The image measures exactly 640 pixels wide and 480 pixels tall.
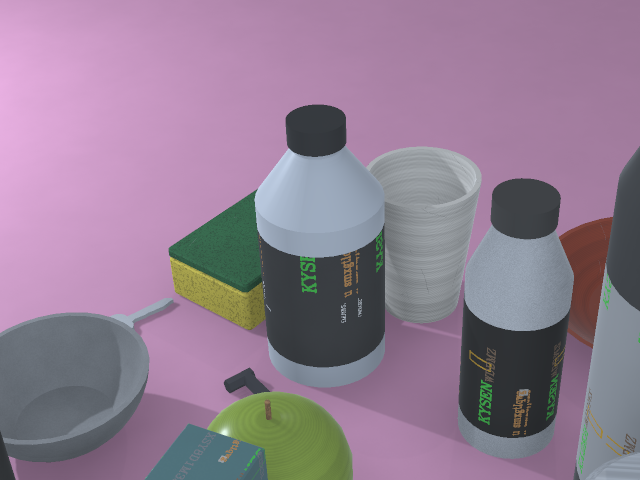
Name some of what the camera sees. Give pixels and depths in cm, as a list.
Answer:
- bowl (68,384): 56.2 cm

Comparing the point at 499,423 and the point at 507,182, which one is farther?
the point at 499,423

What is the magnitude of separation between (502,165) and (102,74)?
37.2 centimetres

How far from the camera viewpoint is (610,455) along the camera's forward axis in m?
0.414

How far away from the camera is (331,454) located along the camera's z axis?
0.444 m

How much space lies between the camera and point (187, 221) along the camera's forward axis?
0.699 m

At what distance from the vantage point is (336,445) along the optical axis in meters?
0.449

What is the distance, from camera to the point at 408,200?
1.995ft

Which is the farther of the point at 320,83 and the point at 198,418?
the point at 320,83

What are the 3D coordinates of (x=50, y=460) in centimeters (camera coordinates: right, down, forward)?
(-13.3, 10.9, 50.0)

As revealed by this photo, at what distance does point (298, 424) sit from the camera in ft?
1.462

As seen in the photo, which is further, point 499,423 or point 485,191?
point 485,191

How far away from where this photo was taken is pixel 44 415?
544 millimetres

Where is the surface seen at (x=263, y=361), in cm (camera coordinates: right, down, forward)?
(-3.2, 6.9, 57.8)

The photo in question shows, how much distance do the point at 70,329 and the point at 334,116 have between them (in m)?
0.194

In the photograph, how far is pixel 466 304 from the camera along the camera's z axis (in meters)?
0.480

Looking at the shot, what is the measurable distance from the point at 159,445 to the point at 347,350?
11.1 centimetres

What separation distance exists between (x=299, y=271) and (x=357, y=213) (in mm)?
43
